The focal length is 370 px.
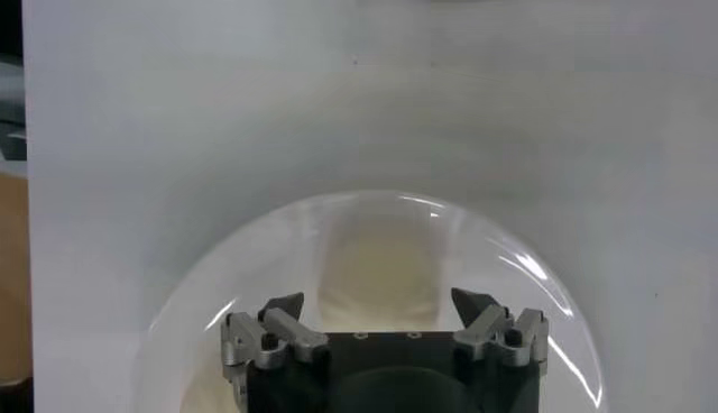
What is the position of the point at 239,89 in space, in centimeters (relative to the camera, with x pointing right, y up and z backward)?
(-8.2, 8.3, -24.8)

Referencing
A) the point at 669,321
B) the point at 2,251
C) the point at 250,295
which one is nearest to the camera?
the point at 250,295

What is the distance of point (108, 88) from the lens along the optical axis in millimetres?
245

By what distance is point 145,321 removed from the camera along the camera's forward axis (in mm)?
255

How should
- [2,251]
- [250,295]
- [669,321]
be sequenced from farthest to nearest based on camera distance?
[2,251], [669,321], [250,295]

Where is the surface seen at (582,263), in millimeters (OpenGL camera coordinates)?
(157, -35, -261)

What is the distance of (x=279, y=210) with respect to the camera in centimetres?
23.0

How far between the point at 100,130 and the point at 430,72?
22.6 cm

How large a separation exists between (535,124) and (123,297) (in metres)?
0.309

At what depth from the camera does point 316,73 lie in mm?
248

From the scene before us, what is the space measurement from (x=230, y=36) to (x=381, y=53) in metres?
0.102

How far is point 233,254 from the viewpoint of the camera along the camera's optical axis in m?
0.232

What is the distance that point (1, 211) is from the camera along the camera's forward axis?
0.944 m

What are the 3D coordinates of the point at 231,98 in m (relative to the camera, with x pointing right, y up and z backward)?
(-0.088, 0.077, -0.248)

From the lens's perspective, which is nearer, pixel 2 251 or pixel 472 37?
pixel 472 37

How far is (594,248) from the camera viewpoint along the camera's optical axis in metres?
0.261

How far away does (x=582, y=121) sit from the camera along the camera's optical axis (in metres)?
0.255

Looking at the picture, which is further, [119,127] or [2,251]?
[2,251]

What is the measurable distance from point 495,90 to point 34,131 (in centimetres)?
31.3

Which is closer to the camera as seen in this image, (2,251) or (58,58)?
(58,58)

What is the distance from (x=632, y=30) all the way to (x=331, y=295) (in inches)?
10.81

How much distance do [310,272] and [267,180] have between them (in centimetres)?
6.9

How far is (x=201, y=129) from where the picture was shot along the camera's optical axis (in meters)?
0.248
